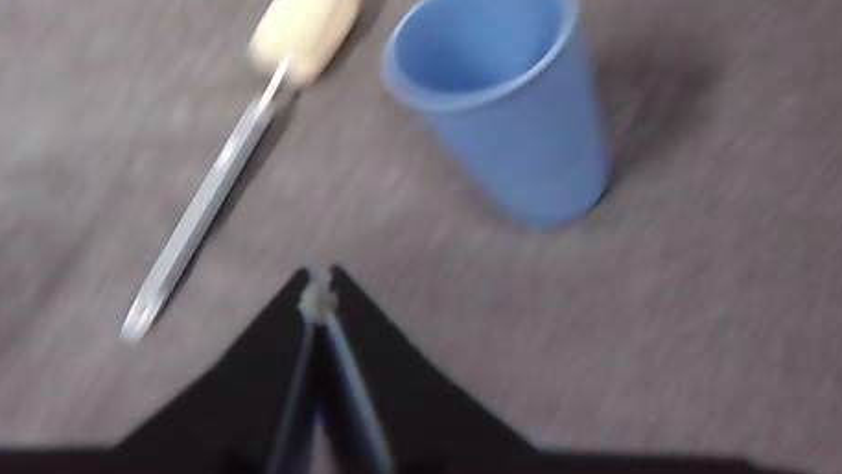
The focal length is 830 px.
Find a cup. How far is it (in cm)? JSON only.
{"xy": [487, 58], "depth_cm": 39.8}
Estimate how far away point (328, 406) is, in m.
0.112
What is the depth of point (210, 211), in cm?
50.9
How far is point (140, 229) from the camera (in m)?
0.541
